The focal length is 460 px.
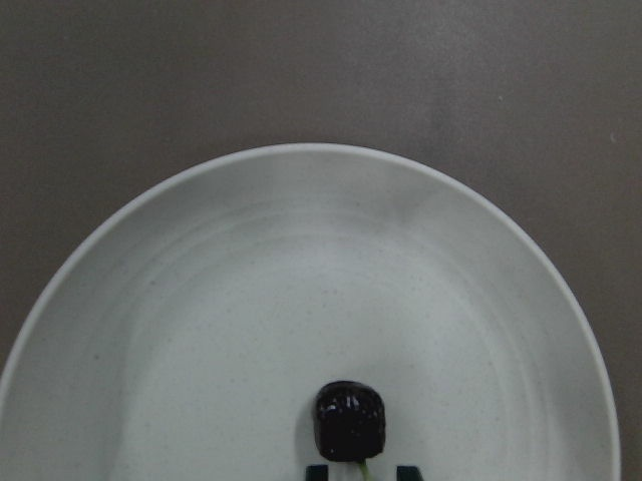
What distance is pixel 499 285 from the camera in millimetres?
172

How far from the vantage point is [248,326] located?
173mm

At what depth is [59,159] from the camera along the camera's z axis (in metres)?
0.178

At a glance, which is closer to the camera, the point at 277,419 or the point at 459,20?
the point at 277,419

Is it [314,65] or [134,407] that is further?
[314,65]

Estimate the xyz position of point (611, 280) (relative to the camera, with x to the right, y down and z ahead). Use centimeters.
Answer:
(12.1, 1.7, 19.3)

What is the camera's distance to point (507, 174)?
19.5cm

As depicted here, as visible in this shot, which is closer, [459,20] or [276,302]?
[276,302]

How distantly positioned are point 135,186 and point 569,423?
18.3 cm

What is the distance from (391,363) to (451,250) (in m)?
0.049

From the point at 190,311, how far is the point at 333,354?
5.5 cm

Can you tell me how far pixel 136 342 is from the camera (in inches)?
6.49

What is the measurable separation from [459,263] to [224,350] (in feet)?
0.308

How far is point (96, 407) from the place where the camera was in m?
0.160

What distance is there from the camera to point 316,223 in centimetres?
17.7

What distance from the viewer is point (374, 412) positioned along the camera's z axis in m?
0.159

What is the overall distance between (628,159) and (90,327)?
0.225 metres

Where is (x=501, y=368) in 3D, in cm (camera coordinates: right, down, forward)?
(6.8, 4.9, 17.6)

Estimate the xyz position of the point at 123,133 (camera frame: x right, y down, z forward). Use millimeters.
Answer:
(-78, -41, 182)

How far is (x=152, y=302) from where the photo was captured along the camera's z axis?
0.165 metres

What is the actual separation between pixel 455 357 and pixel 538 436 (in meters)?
0.041
